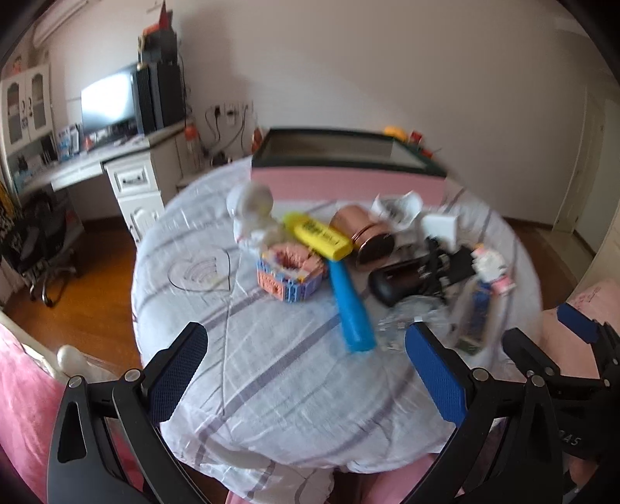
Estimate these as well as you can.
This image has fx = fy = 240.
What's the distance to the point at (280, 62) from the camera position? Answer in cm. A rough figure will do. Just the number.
100
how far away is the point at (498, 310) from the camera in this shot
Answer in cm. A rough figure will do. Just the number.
16
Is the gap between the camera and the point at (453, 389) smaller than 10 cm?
Yes
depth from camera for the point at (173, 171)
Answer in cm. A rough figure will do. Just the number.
103
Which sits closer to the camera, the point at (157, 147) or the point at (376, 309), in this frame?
point at (376, 309)
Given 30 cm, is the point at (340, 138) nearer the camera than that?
No
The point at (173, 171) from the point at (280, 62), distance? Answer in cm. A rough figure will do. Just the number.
84
